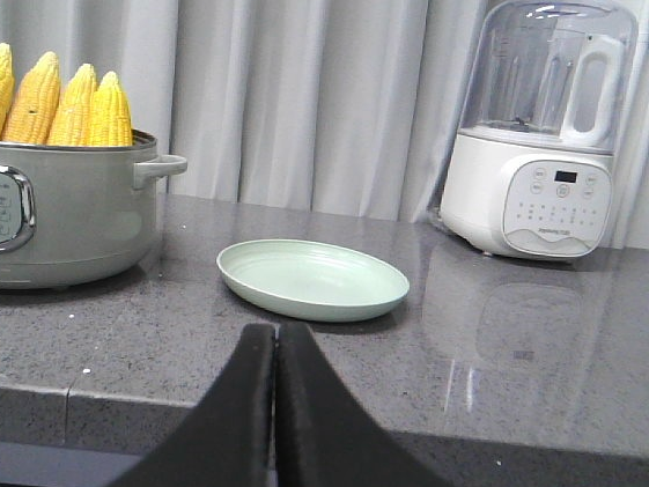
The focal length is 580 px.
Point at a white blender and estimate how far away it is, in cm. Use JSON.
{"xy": [526, 189], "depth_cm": 77.8}
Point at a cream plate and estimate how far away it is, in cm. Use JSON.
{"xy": [305, 280], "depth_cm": 62.0}
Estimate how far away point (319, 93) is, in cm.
95.9
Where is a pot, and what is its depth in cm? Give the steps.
Pixel: (7, 214)
Edges: (33, 287), (47, 146)
Apparent size = √((47 - 33)² + (287 - 146)²) = 142 px
Physical size ≈ 12.0 cm
Distance = focal length × physical size / apparent size = 580 × 12.0 / 142 = 49.0 cm
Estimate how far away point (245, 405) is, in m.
0.09
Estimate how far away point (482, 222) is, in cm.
81.9
